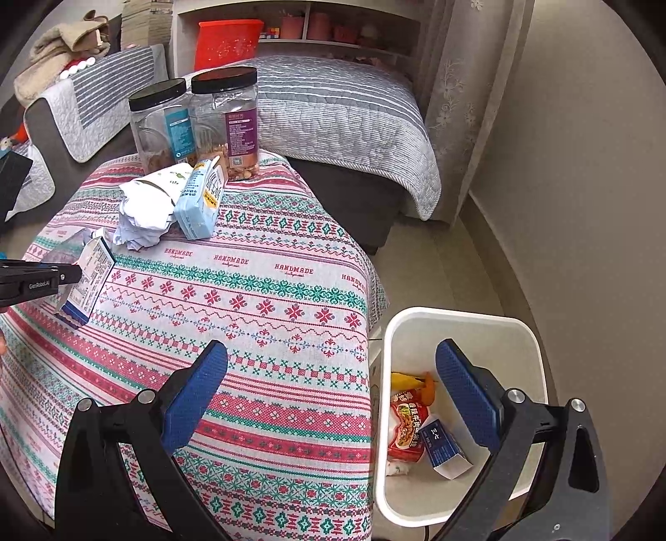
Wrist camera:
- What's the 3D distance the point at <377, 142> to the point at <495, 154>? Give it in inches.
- 20.7 inches
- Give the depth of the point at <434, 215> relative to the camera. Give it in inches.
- 27.3 inches
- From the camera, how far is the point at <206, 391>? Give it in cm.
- 8.3 centimetres
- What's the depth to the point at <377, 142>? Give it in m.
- 0.374 metres
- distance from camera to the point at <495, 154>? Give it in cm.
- 62.3 centimetres
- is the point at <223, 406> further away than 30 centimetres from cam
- no
